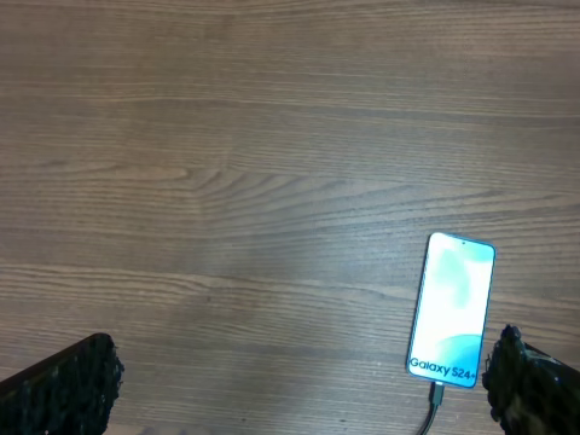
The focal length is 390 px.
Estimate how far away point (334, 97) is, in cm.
48.4
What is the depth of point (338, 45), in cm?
49.7
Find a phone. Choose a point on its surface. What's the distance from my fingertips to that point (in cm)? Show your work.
Where the fingertips would meet: pixel (306, 357), depth: about 9.5 cm
Phone: pixel (450, 318), depth: about 42.9 cm
Ahead = object depth - fingertip depth = 42.9 - 9.5 = 33.4 cm
Right of the fingertips: about 15.4 cm
Down from the fingertips: about 7.6 cm
Total distance = sqrt(ahead^2 + right^2 + down^2) = sqrt(33.4^2 + 15.4^2 + 7.6^2) = 37.6 cm
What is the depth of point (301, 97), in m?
0.483
